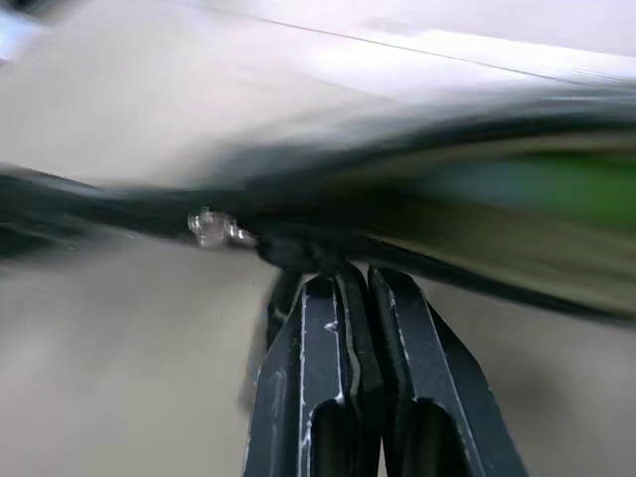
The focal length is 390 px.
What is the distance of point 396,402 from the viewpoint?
0.061 meters

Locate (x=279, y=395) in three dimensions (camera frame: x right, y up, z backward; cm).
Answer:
(-0.5, -2.4, -5.9)

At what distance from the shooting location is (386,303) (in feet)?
0.240

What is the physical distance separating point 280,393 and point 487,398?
31 millimetres

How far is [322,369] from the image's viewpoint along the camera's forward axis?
61mm

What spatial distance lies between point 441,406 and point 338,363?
1.6 cm

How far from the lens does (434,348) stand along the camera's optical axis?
0.065m

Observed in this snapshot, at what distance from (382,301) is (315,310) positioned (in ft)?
0.043

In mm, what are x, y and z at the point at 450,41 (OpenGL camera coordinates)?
(75, 107, -210)

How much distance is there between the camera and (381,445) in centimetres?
6.2

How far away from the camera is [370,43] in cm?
23.3

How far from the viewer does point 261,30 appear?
280 mm

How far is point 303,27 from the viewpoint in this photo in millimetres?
264

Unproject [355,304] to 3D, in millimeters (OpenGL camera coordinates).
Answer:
(8, -13, -75)

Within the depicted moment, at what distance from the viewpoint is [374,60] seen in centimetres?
22.4

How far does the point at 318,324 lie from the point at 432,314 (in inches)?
0.83
